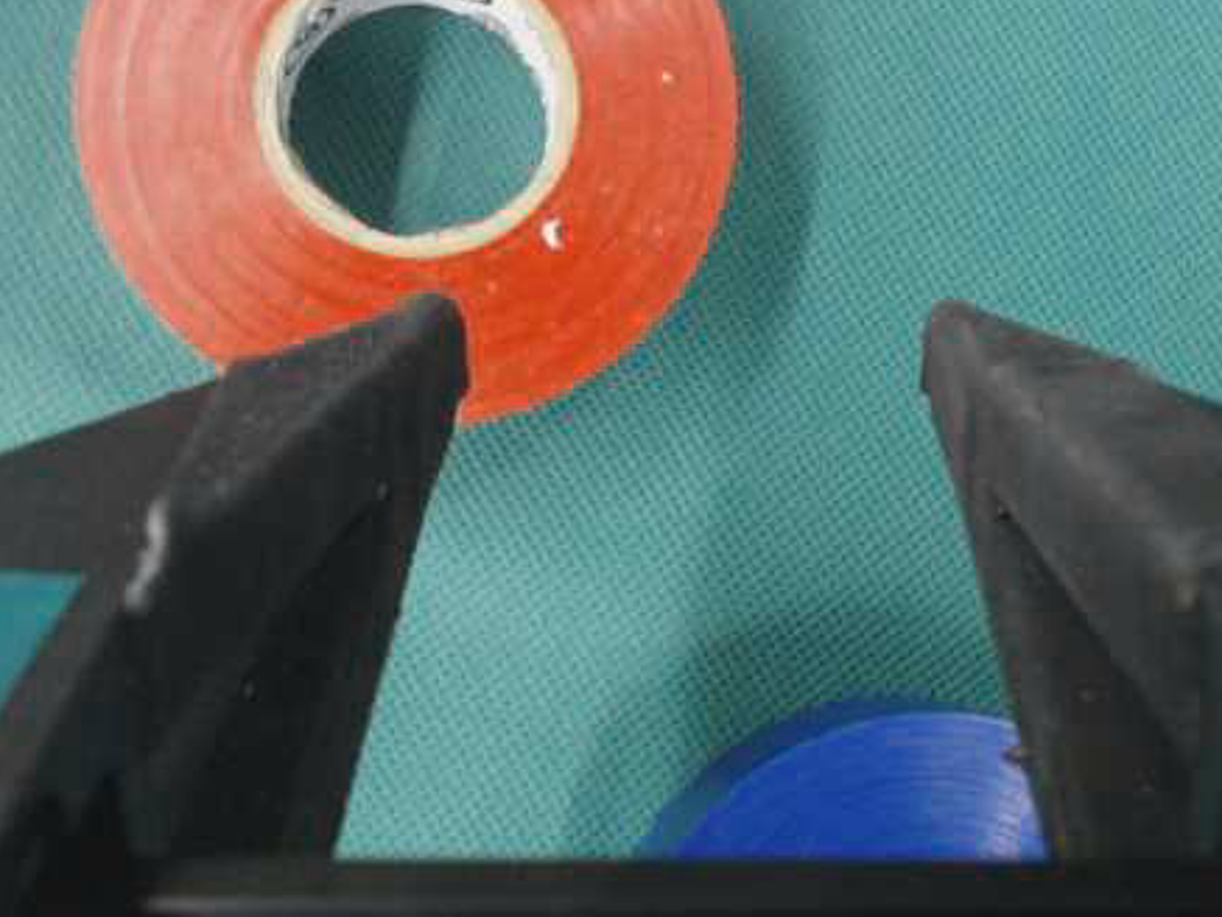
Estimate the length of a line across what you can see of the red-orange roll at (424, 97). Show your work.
Physical size ≈ 7.4 cm
Endpoints: (87, 14), (730, 173)
Size in the image = √((730 − 87)² + (173 − 14)²) = 662 px
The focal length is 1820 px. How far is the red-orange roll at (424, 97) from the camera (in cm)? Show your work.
Depth = focal length × physical size / size in the image = 1820 × 7.4 / 662 = 20.3 cm
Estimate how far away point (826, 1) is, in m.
0.236
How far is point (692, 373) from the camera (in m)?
0.226
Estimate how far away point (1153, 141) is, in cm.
24.1
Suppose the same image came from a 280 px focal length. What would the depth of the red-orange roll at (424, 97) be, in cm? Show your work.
Depth = focal length × physical size / size in the image = 280 × 7.4 / 662 = 3.1 cm
